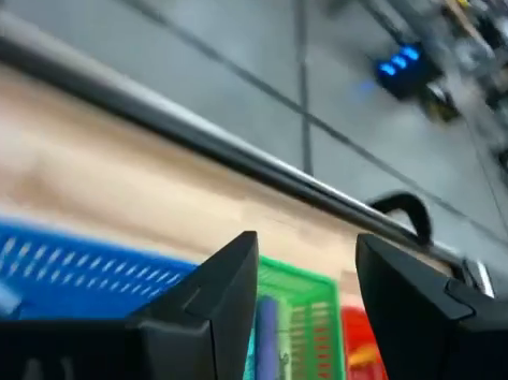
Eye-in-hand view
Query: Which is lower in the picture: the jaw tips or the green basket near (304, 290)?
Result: the green basket near (304, 290)
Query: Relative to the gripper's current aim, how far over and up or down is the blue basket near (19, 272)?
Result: left: 157 millimetres, down: 54 millimetres
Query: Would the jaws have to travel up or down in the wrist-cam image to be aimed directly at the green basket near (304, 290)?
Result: down
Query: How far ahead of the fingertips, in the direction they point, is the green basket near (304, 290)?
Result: 168 millimetres
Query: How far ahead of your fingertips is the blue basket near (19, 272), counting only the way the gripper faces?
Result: 69 millimetres
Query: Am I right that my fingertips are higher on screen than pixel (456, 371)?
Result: yes
